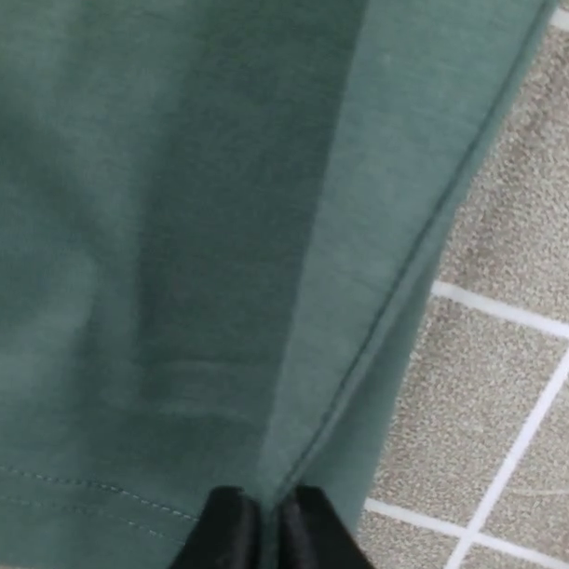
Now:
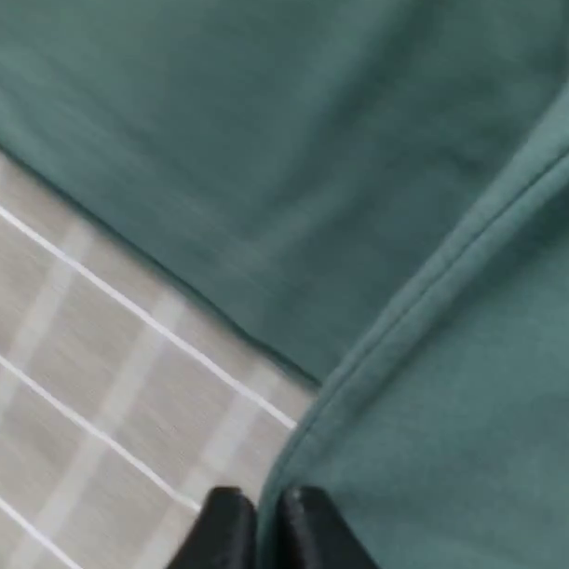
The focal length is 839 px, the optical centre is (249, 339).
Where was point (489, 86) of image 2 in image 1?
out of view
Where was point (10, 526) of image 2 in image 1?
out of view
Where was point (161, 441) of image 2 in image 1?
out of view
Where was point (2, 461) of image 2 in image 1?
out of view
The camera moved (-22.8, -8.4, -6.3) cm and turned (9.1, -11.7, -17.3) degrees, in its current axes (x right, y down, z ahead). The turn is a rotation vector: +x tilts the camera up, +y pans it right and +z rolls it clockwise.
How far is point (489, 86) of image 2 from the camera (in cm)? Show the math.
Match in image 1: out of view, so can't triangulate
Depth by eye ≈ 23.8 cm
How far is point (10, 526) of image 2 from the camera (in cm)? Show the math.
Match in image 1: out of view, so can't triangulate
Depth by eye ≈ 32.0 cm
